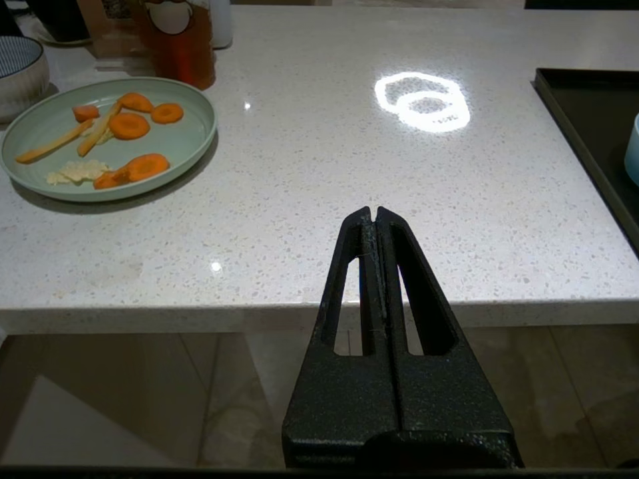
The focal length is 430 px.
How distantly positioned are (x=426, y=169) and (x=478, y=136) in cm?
9.1

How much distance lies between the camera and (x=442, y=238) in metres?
0.370

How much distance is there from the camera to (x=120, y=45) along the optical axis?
1.831ft

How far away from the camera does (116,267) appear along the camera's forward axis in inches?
13.89

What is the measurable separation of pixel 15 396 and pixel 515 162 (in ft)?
1.711

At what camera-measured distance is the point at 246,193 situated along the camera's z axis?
41.2 centimetres

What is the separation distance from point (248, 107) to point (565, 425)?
3.710ft

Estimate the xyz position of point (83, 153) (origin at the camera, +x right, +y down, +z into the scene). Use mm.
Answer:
(-231, -84, 433)

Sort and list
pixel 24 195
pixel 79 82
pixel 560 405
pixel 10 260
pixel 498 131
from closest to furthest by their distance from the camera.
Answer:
1. pixel 10 260
2. pixel 24 195
3. pixel 498 131
4. pixel 79 82
5. pixel 560 405

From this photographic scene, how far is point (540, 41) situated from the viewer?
0.656 m

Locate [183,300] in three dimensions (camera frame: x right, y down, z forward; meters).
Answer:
(-0.103, 0.046, 0.331)

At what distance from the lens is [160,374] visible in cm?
74.8

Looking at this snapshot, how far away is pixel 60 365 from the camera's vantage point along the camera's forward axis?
1.492 feet

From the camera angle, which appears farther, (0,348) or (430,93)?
(430,93)

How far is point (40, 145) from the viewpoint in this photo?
0.445 m

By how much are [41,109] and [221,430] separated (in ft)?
2.952

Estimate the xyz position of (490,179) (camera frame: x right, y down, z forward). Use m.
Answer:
(0.169, -0.059, 0.423)

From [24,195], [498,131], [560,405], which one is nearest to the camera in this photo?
[24,195]

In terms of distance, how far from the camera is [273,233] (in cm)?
37.7

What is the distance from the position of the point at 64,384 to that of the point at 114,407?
132 millimetres

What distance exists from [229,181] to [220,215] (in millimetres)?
47

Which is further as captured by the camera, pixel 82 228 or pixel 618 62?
pixel 618 62
